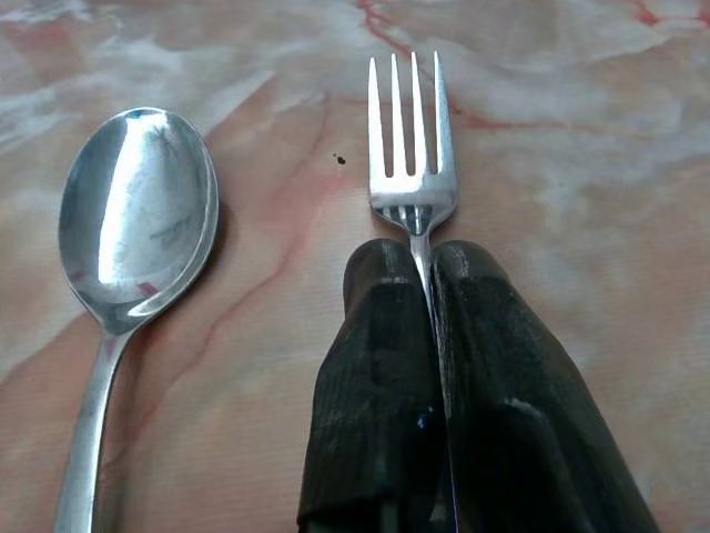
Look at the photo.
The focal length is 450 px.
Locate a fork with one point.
[413, 193]
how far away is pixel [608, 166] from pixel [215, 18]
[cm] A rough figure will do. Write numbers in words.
seventeen centimetres
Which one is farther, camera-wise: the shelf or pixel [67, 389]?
can't see any shelf
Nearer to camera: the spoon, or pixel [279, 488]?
pixel [279, 488]
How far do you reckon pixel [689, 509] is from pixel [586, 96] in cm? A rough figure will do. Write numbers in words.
twelve centimetres
